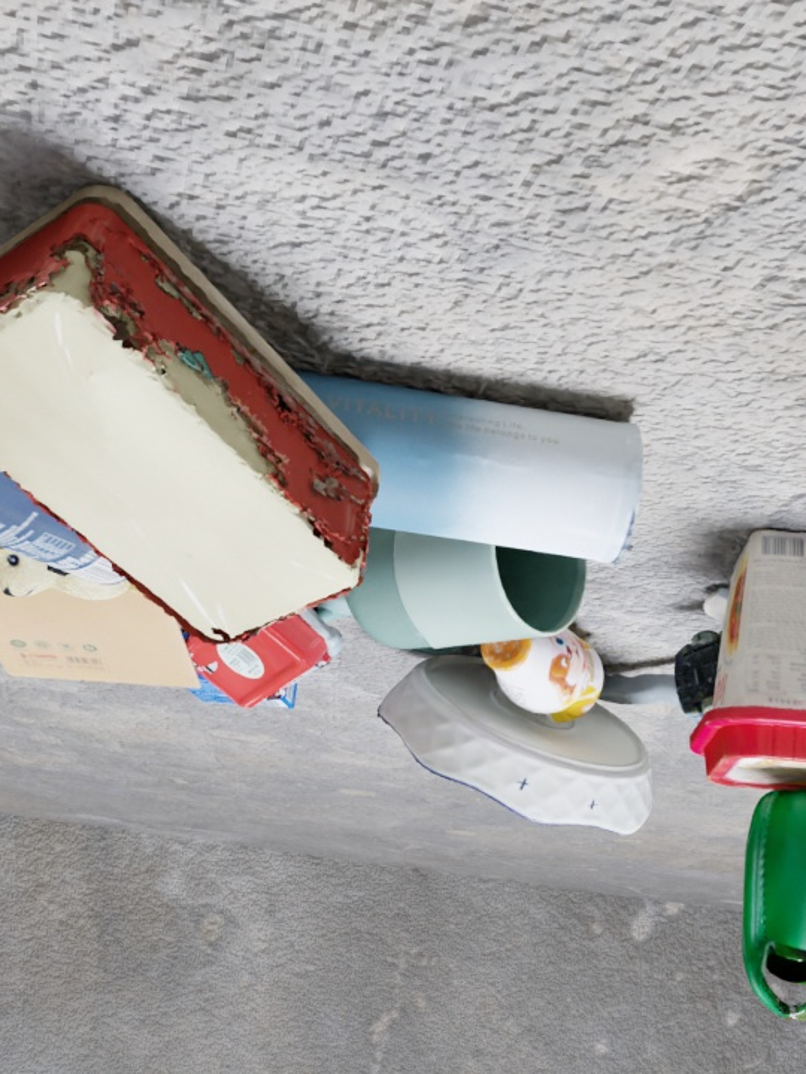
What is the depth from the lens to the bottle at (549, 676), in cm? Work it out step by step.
Edges: (484, 661), (602, 662)
True size across the line of sight ≈ 8.0 cm
Apparent size = sqrt((602 - 484)^2 + (662 - 661)^2) = 118 px
Focal length ≈ 1370 px
Depth = focal length * true size / apparent size = 1370 * 8.0 / 118 = 92.9 cm
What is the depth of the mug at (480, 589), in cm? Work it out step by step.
Edges: (355, 589), (574, 619)
True size across the line of sight ≈ 11.5 cm
Apparent size = sqrt((574 - 355)^2 + (619 - 589)^2) = 221 px
Depth = focal length * true size / apparent size = 1370 * 11.5 / 221 = 71.3 cm
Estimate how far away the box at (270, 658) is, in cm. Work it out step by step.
Edges: (197, 674), (338, 643)
True size across the line of sight ≈ 9.9 cm
Apparent size = sqrt((338 - 197)^2 + (674 - 643)^2) = 144 px
Depth = focal length * true size / apparent size = 1370 * 9.9 / 144 = 94.2 cm
